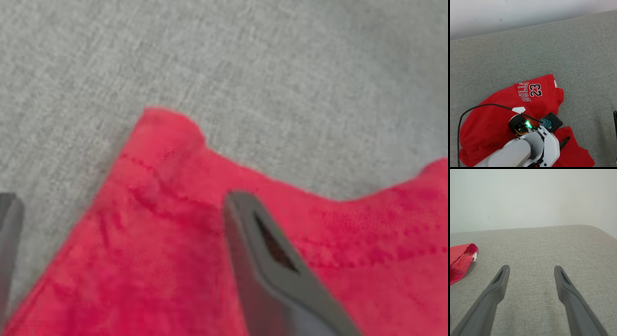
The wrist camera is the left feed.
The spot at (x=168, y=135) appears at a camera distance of 4.3 inches.
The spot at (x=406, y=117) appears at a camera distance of 6.0 inches.
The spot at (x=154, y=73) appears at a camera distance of 4.8 inches.
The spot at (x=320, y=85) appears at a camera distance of 5.6 inches.
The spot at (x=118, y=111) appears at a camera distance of 4.6 inches.
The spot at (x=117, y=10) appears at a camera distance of 4.9 inches.
